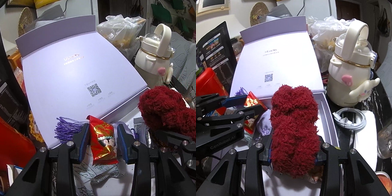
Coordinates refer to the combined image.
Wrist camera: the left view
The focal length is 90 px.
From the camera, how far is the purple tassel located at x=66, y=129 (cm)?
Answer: Approximately 12.1 cm.
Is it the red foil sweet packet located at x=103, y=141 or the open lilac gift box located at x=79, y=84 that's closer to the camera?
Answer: The red foil sweet packet is in front.
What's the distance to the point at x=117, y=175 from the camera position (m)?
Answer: 0.110 m or so.
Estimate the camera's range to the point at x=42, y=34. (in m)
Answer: 0.155 m from the camera.
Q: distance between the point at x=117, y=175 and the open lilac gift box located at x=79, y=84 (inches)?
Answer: About 6.6 in, straight-line.
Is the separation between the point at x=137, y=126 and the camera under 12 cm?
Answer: No.
